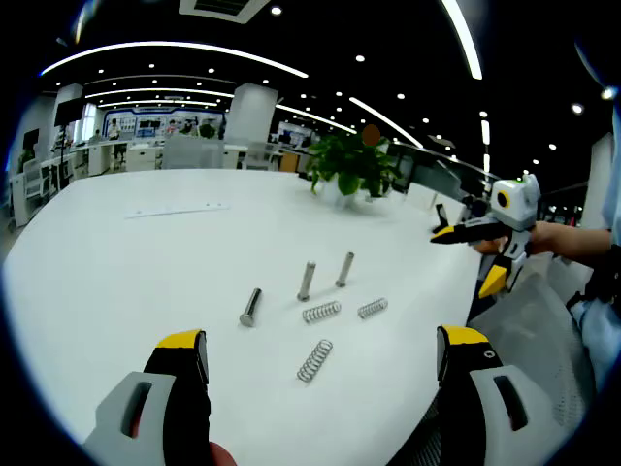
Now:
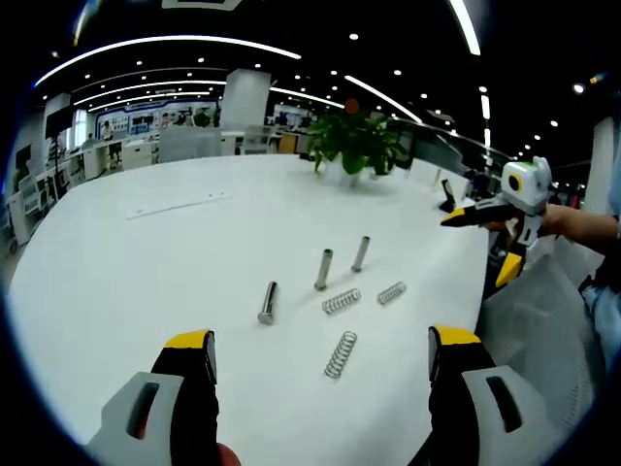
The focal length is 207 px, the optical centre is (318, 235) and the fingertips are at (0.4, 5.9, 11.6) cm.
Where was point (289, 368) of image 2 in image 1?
[264, 368]
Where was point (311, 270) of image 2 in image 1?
[296, 281]
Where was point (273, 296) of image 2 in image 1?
[256, 301]
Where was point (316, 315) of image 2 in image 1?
[296, 322]
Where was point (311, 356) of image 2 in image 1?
[286, 360]
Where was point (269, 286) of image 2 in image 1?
[253, 292]
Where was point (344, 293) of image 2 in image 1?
[325, 305]
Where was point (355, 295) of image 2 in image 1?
[336, 307]
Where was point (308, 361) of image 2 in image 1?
[282, 364]
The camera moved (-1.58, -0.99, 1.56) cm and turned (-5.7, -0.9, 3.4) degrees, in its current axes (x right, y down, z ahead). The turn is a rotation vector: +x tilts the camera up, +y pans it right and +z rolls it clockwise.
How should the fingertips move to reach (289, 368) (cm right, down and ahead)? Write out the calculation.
Same point in image 1: (264, 368)
Lens distortion: too large to triangulate
Depth: about 16.5 cm
Right of the camera: about -2.8 cm
Down from the camera: about 12.5 cm
Offset = (right, down, depth) - fingertips = (-2.8, 12.5, 16.5) - (0.4, 5.9, 11.6) = (-3.2, 6.6, 4.9) cm
Between the fingers? no
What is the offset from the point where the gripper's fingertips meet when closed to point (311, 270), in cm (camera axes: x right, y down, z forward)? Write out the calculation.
Same point in image 1: (296, 281)
Lens distortion: small
Without the rotation = (296, 281) rotated by (5.7, 0.9, -3.4) degrees = (302, 261)
Parallax in x = 302 - 311 = -9 px, too small to triangulate
Depth: about 30.3 cm
Right of the camera = (x - centre x) * depth / focal length = (311 - 318) * 30.3 / 207 = -1.0 cm
Down from the camera = (y - centre y) * depth / focal length = (270 - 235) * 30.3 / 207 = 5.1 cm
Offset = (right, down, depth) - fingertips = (-1.0, 5.1, 30.3) - (0.4, 5.9, 11.6) = (-1.4, -0.8, 18.7) cm
Between the fingers? no
